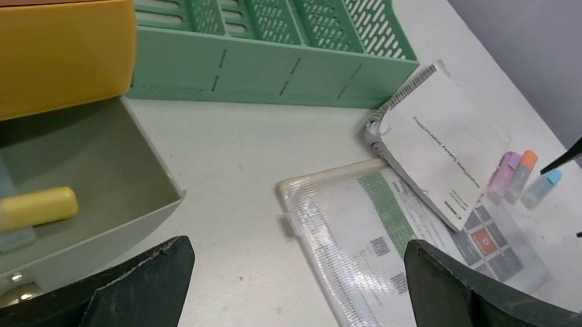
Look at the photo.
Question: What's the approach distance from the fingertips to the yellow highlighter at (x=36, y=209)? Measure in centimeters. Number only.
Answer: 8.7

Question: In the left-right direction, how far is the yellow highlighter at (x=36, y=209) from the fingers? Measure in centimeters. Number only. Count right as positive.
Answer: -18.9

